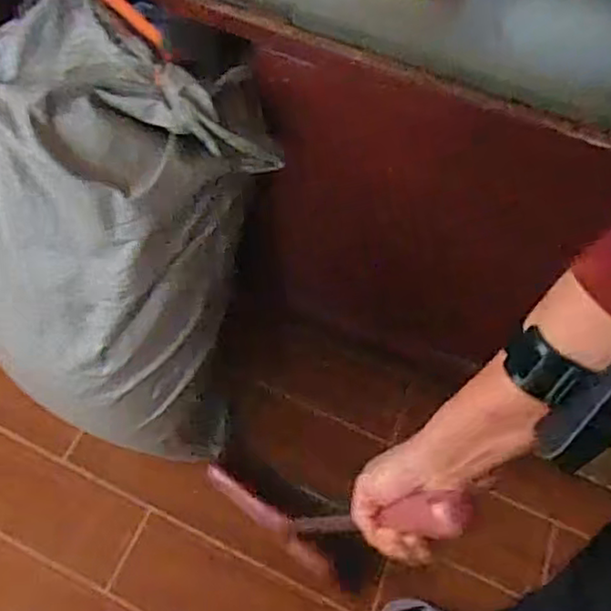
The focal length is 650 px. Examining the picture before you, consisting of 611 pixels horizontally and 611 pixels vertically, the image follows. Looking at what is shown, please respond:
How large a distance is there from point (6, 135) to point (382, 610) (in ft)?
3.076

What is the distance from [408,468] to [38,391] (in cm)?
67.7

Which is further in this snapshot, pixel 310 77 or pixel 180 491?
pixel 180 491

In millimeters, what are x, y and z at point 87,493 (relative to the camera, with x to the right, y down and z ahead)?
(-417, 353, 1228)

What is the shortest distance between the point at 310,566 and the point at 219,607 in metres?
0.166

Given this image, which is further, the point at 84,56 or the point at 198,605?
the point at 198,605

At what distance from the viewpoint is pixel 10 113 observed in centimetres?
76.8

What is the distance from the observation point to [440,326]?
1080mm

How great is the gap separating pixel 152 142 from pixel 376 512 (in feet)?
1.596

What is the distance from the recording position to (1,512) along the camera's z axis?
1.145 m

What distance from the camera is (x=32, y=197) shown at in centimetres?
80.7

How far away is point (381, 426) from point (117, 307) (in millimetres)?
636

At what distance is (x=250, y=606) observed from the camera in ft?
3.669

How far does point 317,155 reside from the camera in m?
0.869

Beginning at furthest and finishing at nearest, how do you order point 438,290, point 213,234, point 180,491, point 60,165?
1. point 180,491
2. point 438,290
3. point 213,234
4. point 60,165

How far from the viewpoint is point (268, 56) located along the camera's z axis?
757 millimetres

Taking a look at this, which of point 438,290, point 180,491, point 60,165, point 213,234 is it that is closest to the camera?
point 60,165

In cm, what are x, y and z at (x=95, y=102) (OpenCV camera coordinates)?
(-26.0, -25.0, 76.7)

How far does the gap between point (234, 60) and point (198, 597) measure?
858 mm

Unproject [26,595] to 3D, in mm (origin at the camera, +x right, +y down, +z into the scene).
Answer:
(-454, 464, 1049)

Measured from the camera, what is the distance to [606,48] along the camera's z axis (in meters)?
0.640

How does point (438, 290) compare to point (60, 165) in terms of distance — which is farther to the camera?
point (438, 290)

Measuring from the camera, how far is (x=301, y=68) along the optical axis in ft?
2.476
